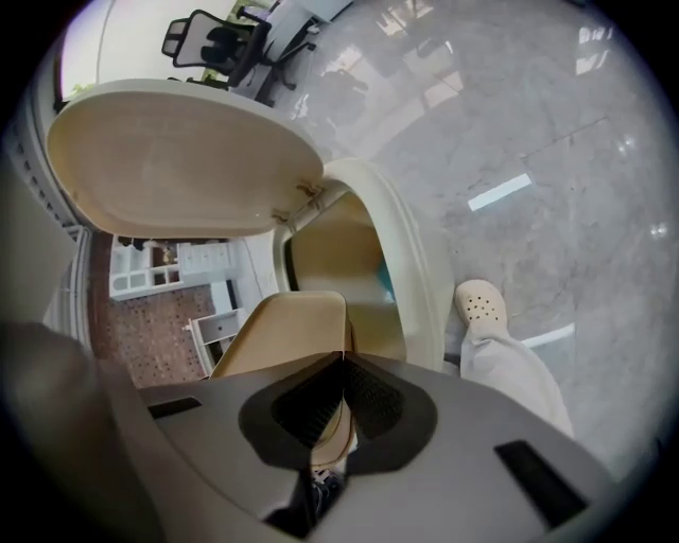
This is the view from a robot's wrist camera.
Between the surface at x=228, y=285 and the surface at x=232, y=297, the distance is 0.19 m.
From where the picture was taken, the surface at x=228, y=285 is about 2.09 m away.
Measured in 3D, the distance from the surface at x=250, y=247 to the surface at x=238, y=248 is 0.53 m.
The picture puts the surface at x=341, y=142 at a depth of 0.59 m.
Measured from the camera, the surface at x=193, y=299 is 1.69 m away.
